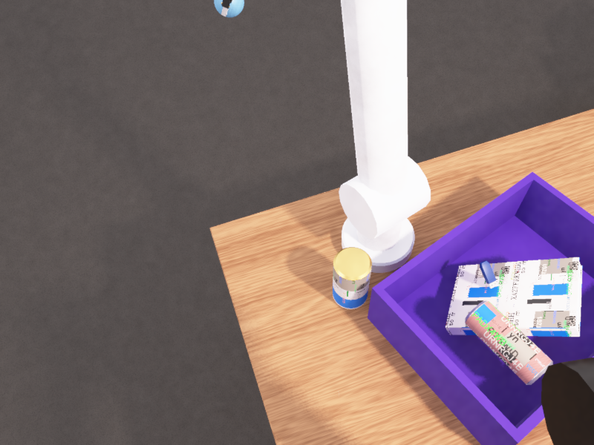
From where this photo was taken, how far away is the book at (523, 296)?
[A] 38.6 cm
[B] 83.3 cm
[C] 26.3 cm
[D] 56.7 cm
[B]
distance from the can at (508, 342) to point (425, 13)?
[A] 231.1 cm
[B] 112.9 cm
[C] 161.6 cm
[A]
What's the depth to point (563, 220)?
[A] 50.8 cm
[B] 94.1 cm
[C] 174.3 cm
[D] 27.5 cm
[B]
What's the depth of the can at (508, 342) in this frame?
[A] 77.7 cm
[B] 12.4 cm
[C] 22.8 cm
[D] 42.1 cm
[A]
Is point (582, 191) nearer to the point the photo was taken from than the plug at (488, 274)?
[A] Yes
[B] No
[B]
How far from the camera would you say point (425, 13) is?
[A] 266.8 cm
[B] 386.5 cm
[A]
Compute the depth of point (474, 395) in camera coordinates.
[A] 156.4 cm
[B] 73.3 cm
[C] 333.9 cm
[B]
